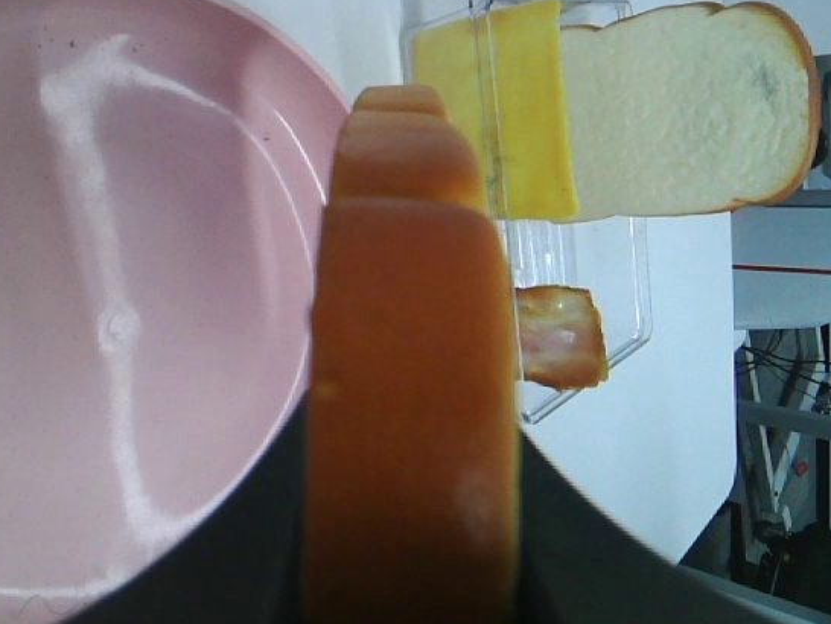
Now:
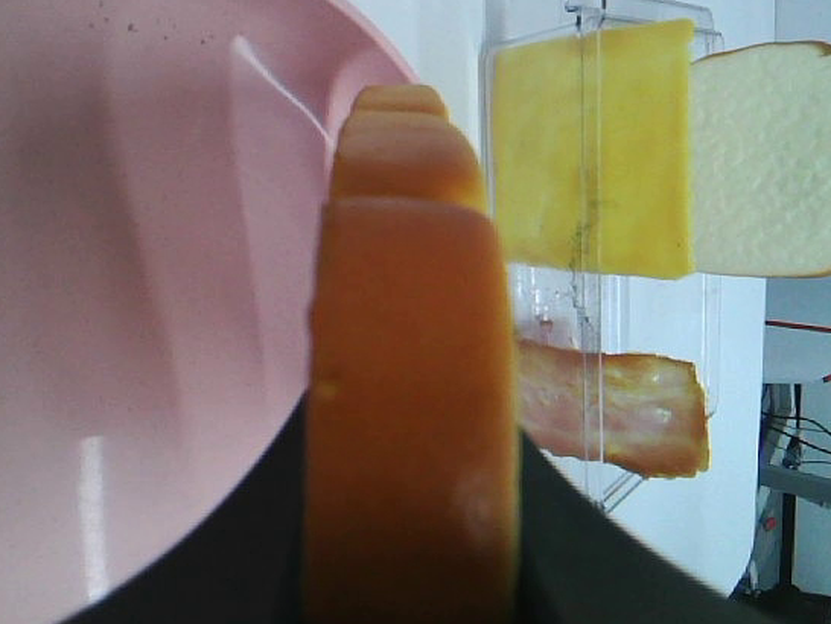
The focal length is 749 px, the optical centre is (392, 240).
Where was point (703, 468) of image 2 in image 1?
[604, 377]
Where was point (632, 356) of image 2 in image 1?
[540, 288]
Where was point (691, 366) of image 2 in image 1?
[588, 292]
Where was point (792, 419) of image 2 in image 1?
[820, 364]
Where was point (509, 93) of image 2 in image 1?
[424, 70]
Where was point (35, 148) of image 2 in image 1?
[1, 147]
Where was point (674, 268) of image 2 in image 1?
[564, 210]
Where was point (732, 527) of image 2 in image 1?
[709, 455]
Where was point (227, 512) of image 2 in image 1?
on the gripper
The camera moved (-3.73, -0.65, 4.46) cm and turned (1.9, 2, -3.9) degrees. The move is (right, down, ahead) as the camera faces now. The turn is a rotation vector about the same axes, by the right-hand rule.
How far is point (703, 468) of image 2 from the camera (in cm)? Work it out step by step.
Match in image 1: (604, 377)
Lens distortion: small
With the camera's turn undone = (604, 377) rotated by (-1.9, -2, 3.9) degrees = (567, 415)
Shift in x = 567 - 703 = -136 px
Pixels from centre = 567 - 392 = 175 px
Depth = (focal length * move right - pixels from centre * move ahead) / shift = (749 * (-3.73) - 175 * 4.46) / (-136) = (-2793.77 - 780.5) / (-136) = -3574.27 / (-136) = 26.3 cm
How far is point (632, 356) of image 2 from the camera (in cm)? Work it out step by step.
Match in image 1: (540, 288)
Lens distortion: small
With the camera's turn undone = (540, 288) rotated by (-1.9, -2, 3.9) degrees = (509, 322)
Shift in x = 509 - 632 = -123 px
Pixels from centre = 509 - 392 = 117 px
Depth = (focal length * move right - pixels from centre * move ahead) / shift = (749 * (-3.73) - 117 * 4.46) / (-123) = (-2793.77 - 521.82) / (-123) = -3315.59 / (-123) = 27.0 cm
